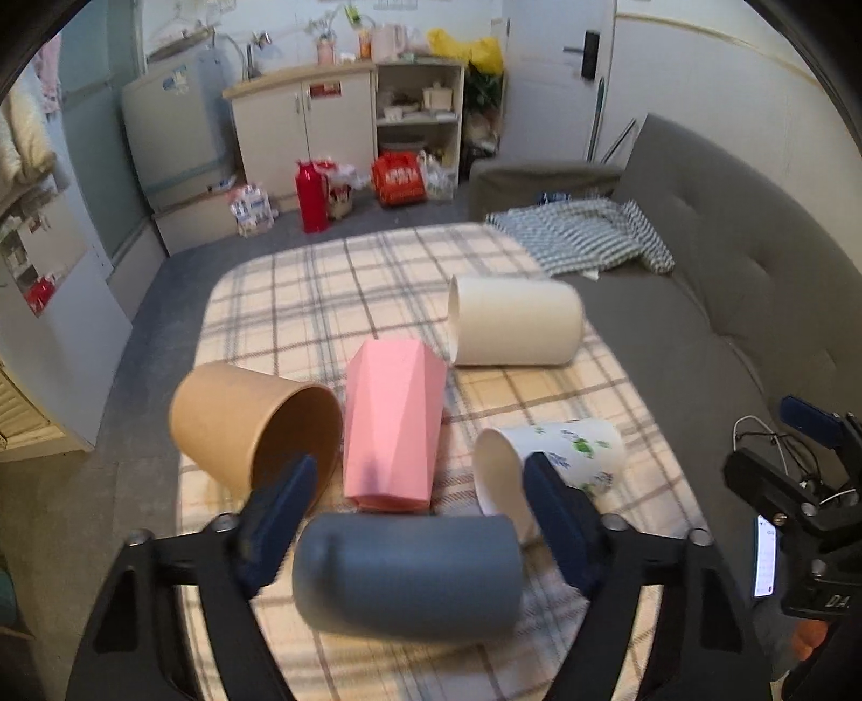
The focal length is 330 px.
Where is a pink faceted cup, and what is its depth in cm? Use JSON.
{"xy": [394, 416], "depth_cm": 18.1}
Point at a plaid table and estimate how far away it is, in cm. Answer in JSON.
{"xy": [301, 302], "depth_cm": 32.3}
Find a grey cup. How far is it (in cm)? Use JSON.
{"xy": [409, 577], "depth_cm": 11.7}
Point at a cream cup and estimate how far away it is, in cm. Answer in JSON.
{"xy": [516, 325], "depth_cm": 22.8}
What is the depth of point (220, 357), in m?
0.28
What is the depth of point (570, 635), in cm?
14.2
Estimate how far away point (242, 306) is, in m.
0.32
